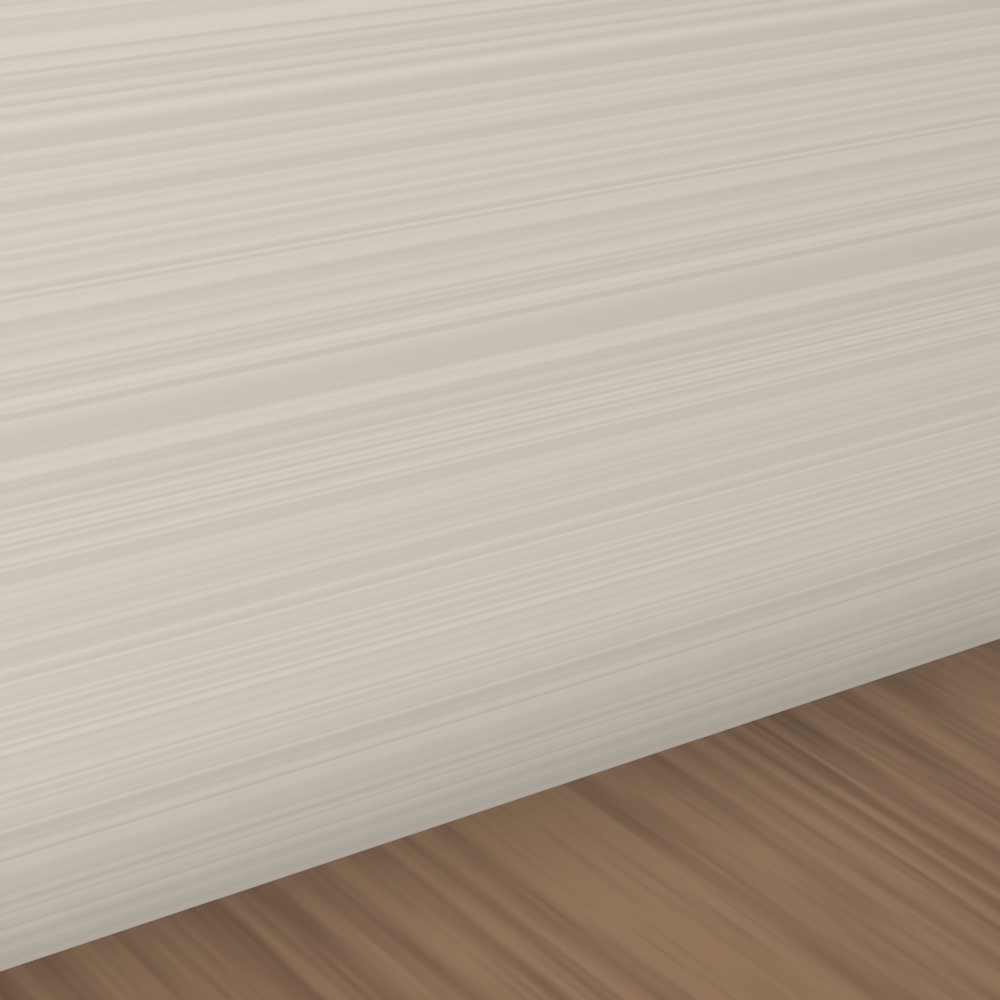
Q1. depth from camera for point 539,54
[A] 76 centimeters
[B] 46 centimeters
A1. B

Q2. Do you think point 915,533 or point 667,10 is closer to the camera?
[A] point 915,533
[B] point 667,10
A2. B

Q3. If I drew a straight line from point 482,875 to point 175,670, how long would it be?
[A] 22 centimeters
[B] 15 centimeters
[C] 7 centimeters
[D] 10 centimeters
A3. C

